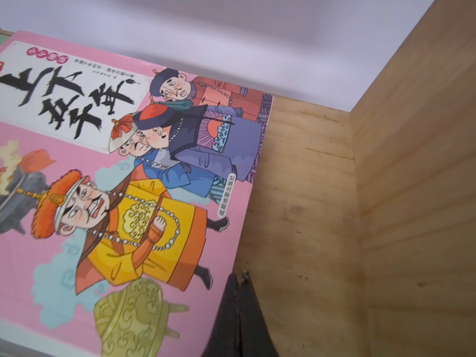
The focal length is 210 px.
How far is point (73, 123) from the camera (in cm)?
14.6
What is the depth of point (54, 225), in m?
0.116
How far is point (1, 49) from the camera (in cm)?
17.0
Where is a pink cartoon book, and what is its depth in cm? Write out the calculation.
Location: (102, 152)
Edge pixels: (49, 335), (119, 55)
Span in the image = sqrt((119 - 49)**2 + (335 - 55)**2) = 289 px
Real span ~ 18.1 cm
Depth = focal length * real span / span in the image = 210 * 18.1 / 289 = 13.2 cm
